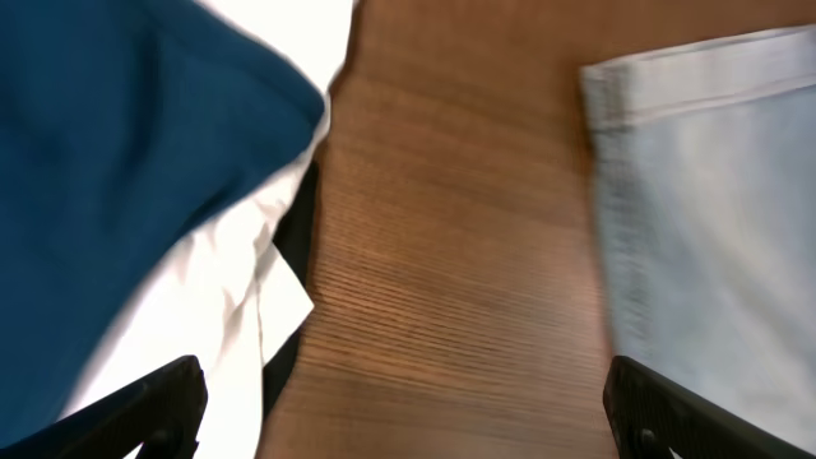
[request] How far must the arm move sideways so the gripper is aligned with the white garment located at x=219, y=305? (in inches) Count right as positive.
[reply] -2.8
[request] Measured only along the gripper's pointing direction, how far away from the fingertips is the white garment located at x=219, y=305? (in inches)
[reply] 2.2
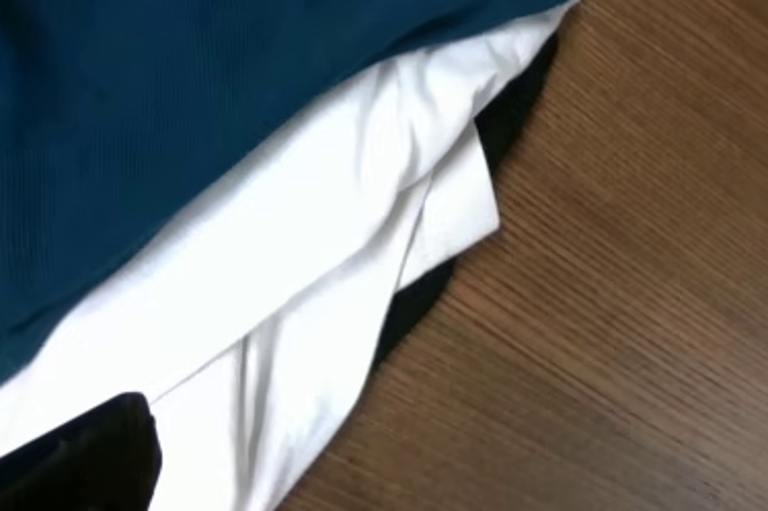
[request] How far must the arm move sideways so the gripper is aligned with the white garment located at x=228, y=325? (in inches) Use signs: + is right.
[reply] -2.5
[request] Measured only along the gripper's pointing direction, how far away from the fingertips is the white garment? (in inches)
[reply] 2.6
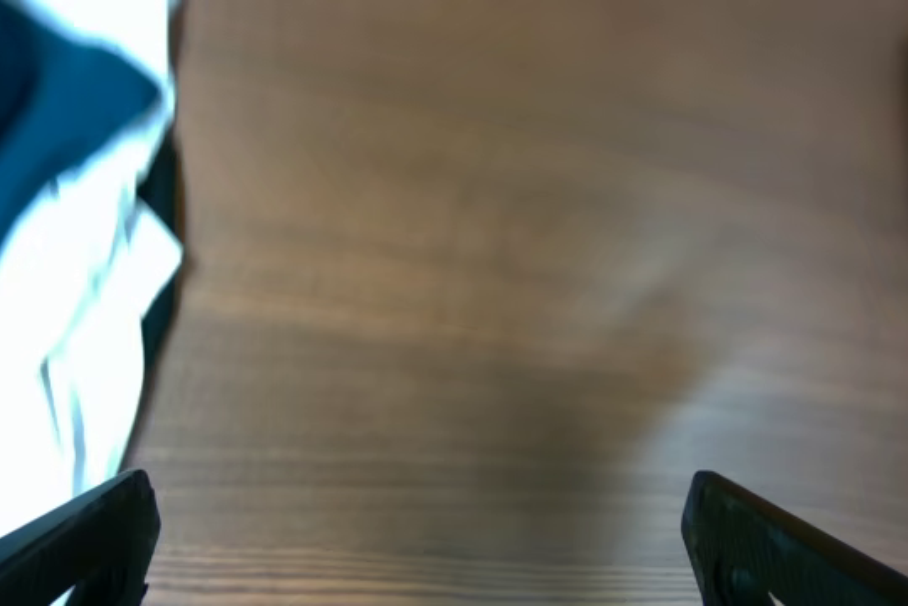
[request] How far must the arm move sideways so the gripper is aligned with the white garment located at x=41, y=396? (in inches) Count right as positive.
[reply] -6.7
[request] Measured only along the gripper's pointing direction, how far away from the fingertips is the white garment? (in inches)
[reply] 4.9
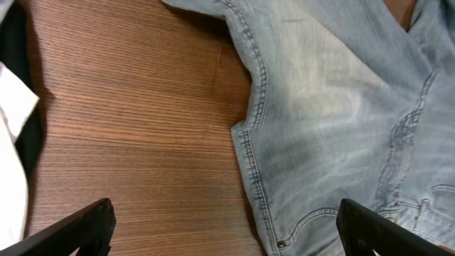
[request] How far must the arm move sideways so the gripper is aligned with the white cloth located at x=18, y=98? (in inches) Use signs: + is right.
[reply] -5.4
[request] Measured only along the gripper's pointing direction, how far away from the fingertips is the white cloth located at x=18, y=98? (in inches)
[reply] 2.9
